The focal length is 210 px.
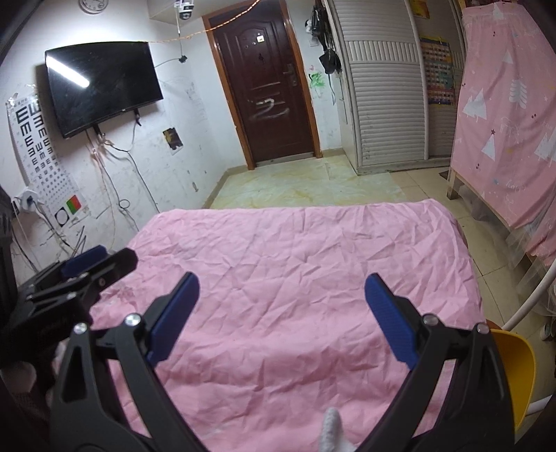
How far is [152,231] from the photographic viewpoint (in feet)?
1.273

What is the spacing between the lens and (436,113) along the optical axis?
1454mm

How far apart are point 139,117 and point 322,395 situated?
1.683m

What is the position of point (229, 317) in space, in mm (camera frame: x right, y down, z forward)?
(-55, 105, 206)

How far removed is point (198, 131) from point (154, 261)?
2.089 metres

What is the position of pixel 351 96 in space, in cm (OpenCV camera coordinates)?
(57.3, -100.1, 148.0)

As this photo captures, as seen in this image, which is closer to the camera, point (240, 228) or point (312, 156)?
point (240, 228)

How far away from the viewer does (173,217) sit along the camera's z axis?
0.412 metres

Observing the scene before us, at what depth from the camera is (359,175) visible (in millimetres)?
1902

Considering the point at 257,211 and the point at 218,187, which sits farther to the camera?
the point at 218,187

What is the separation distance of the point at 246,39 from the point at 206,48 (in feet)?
1.504

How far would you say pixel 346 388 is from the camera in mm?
123

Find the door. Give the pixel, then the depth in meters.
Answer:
[268, 87], 2.044 meters

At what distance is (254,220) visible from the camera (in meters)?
0.335

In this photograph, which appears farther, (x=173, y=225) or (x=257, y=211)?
(x=173, y=225)

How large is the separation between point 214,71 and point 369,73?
1.629 metres

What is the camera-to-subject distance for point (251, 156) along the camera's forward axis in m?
2.528

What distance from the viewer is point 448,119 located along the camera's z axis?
57.28 inches
